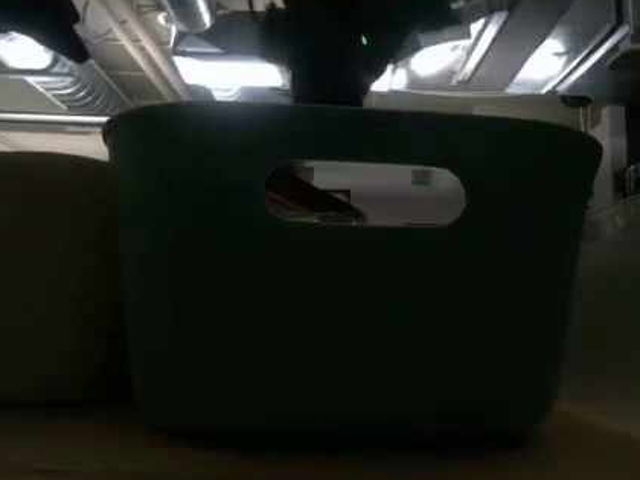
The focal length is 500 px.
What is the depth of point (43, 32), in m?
0.379
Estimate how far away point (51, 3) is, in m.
0.328
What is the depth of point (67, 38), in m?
0.383
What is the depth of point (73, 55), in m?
0.384
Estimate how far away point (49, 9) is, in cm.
32.8
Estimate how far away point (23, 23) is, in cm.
37.7
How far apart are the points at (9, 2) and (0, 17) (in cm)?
1.5
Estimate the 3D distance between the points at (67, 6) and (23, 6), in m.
0.078
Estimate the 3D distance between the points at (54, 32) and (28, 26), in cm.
1.8
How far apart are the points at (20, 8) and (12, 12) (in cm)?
0.7
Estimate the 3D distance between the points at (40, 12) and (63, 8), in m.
0.070
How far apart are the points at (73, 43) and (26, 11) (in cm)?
4.0
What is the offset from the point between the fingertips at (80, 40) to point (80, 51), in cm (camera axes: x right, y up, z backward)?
-1.2, 0.2, -2.2
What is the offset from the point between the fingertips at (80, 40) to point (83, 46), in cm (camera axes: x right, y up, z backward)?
-1.0, 0.5, -2.3
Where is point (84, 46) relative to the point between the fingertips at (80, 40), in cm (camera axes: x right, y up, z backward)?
-0.9, 0.6, -2.4
